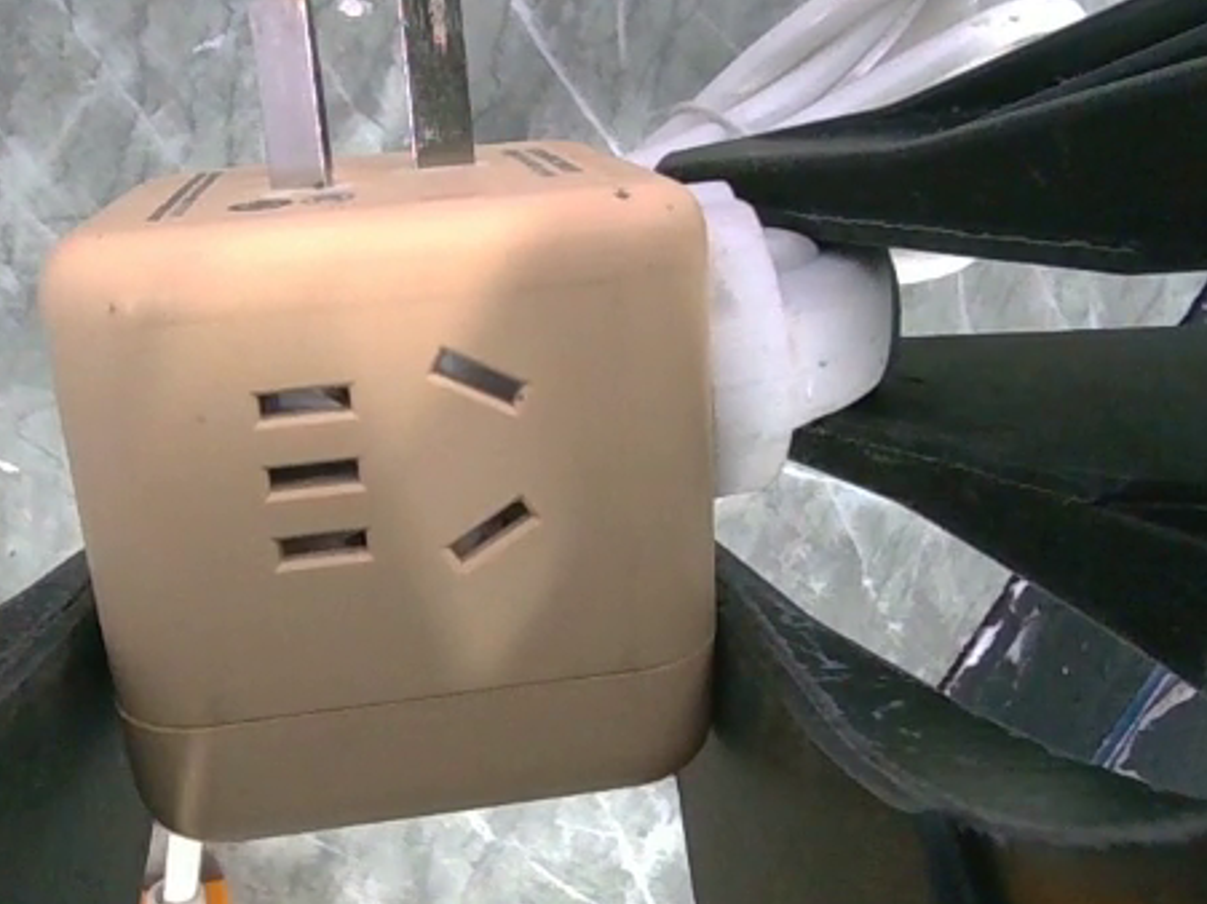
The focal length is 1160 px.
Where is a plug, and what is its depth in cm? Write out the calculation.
Position in the image: (386, 359)
Edge pixels: (67, 442), (706, 338)
Size in the image = √((706 - 67)² + (442 - 338)²) = 647 px
Physical size ≈ 5.4 cm
Distance from the camera = focal length × physical size / size in the image = 1160 × 5.4 / 647 = 9.7 cm
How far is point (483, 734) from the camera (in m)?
0.107
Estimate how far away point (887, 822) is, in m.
0.067
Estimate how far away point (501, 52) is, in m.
0.240
